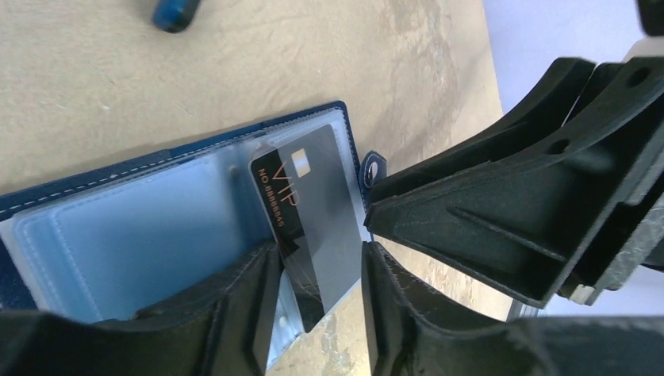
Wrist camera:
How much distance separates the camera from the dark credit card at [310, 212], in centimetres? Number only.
16.3

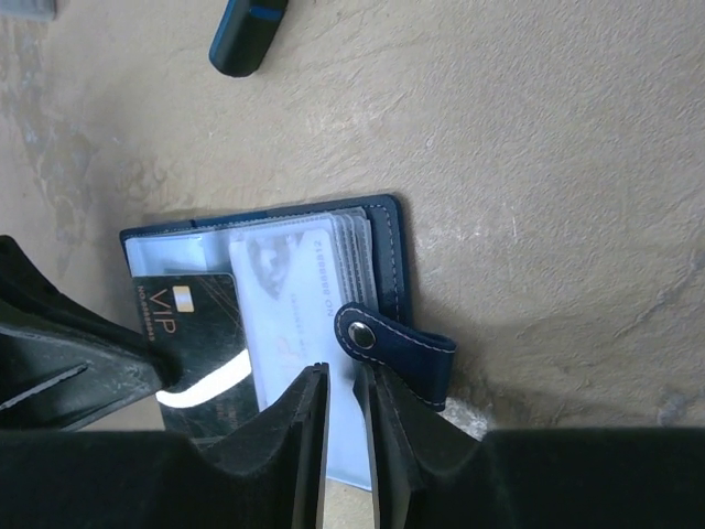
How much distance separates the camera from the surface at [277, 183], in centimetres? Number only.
17.7

